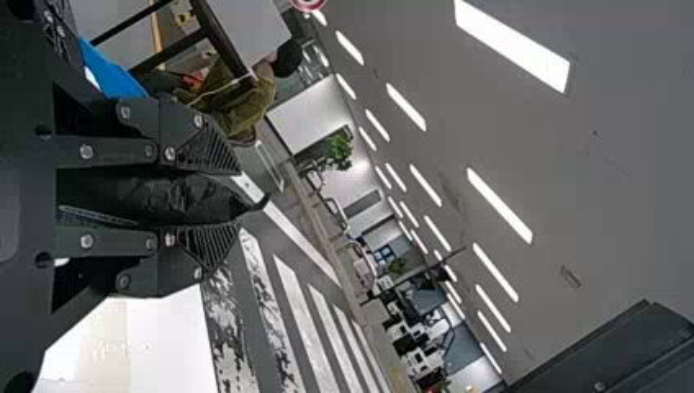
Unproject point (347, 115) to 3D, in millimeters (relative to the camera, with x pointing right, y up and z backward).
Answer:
(-110, 1811, -8106)

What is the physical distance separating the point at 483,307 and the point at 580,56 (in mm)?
7021

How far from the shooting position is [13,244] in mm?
86

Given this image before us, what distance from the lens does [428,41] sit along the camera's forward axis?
4.195 m

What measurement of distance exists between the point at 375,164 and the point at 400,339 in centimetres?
416.8

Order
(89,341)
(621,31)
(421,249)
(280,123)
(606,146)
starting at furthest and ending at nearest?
(421,249), (280,123), (606,146), (621,31), (89,341)

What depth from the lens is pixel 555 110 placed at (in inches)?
108.28

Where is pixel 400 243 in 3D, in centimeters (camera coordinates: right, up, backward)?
(121.8, -123.8, -912.9)

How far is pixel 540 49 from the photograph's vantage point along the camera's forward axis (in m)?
2.447

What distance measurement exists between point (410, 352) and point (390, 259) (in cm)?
217.7

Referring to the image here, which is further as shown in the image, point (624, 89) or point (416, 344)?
point (416, 344)

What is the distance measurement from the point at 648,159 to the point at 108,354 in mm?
2815

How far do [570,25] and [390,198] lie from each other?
693.7 cm

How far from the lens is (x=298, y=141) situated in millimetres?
7695

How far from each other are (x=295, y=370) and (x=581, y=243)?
9.514 ft

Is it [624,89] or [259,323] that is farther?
[259,323]

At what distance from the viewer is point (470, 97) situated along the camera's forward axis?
3.939 metres

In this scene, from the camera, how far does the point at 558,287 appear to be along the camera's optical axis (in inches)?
174.47

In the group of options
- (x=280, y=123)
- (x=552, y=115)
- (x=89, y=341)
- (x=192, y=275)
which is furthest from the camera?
(x=280, y=123)

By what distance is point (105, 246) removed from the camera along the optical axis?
0.389 feet

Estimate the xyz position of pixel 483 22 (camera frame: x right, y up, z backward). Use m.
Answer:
(1.068, 1.411, -2.880)

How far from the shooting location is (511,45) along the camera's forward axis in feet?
8.843

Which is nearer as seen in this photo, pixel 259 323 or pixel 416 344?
pixel 259 323
